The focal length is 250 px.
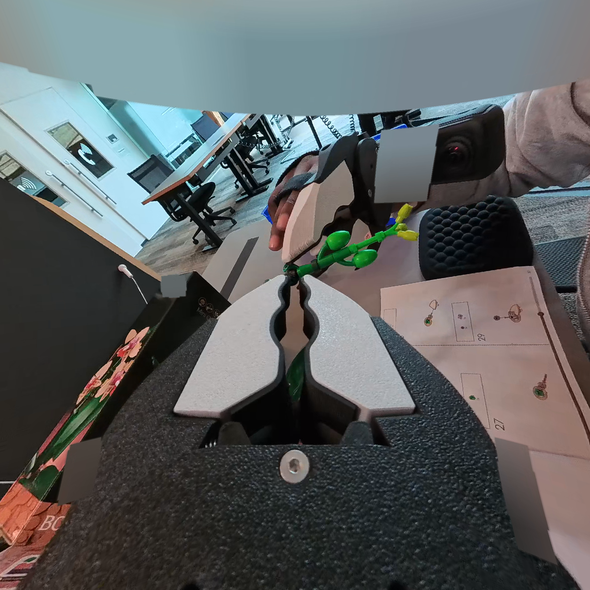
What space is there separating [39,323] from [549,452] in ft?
1.71

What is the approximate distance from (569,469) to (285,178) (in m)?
0.34

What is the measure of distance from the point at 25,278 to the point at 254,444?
326mm

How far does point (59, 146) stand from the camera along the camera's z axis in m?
3.82

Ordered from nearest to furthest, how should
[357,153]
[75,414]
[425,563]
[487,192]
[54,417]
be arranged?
[425,563]
[357,153]
[75,414]
[54,417]
[487,192]

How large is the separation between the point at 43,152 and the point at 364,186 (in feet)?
17.98

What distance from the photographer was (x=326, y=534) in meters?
0.04

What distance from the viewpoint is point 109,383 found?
24.0 cm

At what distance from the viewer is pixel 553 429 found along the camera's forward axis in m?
0.21

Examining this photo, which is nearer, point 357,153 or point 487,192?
point 357,153

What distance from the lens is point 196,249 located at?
310.6 centimetres

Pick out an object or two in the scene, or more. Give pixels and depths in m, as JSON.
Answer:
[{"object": "open white instruction booklet", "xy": [478, 344], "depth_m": 0.277}]

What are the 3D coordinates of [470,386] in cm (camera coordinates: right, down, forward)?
(18.2, 9.5, 25.7)

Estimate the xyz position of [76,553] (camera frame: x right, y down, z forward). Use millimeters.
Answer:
(-37, 44, 42)

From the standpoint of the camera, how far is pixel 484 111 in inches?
6.16

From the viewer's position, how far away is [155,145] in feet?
15.76

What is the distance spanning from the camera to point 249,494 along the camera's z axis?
4.6 cm

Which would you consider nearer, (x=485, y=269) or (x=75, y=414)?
(x=75, y=414)
